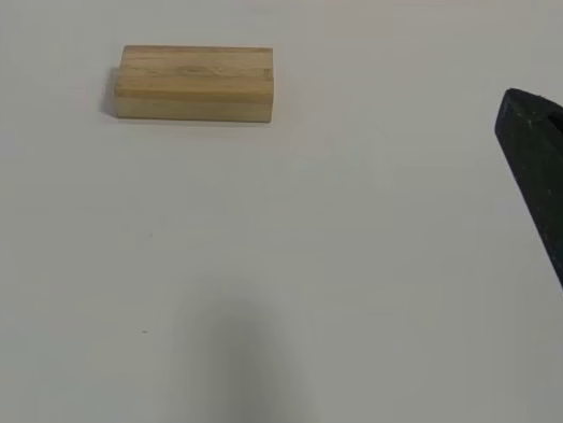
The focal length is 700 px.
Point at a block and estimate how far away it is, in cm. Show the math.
Pixel: (179, 81)
Edges: (115, 82), (272, 85)
Size in pixels = sqrt((272 - 115)^2 + (85 - 82)^2) = 157 px
Actual size: about 6.2 cm
Depth = focal length * actual size / size in pixels = 700 * 6.2 / 157 = 27.6 cm
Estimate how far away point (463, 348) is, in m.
0.20
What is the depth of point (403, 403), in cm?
19.0
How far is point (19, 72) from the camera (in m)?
0.31
